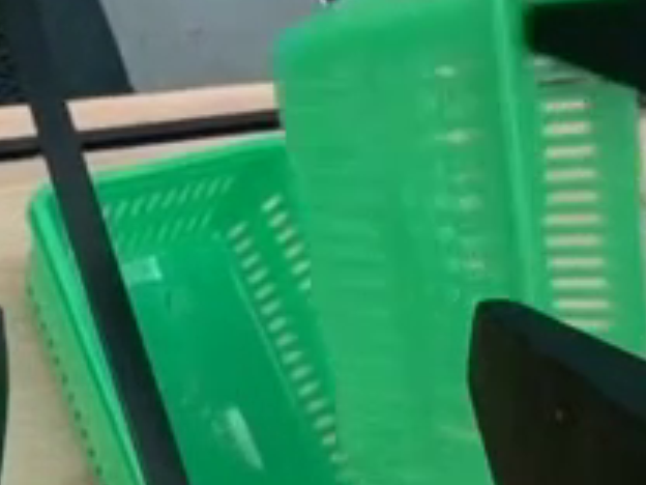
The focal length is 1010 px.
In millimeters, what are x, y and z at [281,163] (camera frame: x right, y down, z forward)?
(-18, -31, 398)

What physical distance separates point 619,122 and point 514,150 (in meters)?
0.07

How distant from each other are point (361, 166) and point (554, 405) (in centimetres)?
17.8

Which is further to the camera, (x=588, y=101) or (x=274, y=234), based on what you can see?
(x=274, y=234)

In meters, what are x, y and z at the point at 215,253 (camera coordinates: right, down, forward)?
(-0.045, 0.004, 0.414)

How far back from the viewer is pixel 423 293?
270 millimetres

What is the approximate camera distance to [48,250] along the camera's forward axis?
0.33 m

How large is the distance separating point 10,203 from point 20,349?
0.06m

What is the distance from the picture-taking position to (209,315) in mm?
403

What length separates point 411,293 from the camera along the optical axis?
0.892ft

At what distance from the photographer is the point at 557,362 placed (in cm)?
9.4

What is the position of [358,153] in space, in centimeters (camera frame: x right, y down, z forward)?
(0.8, -2.3, 26.7)

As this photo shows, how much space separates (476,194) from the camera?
0.25 m

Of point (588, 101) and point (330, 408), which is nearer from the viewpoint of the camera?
point (588, 101)

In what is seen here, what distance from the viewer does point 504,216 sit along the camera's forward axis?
246 mm

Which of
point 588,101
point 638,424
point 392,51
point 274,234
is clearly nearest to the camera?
point 638,424

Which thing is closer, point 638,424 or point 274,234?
point 638,424

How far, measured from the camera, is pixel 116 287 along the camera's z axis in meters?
0.25

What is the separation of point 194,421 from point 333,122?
0.525 ft

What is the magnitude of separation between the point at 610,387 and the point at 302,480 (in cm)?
31.8

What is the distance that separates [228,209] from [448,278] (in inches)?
6.34

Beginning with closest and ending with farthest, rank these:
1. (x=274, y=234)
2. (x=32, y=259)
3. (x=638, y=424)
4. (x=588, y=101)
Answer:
1. (x=638, y=424)
2. (x=588, y=101)
3. (x=32, y=259)
4. (x=274, y=234)

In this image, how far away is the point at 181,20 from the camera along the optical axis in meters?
1.69
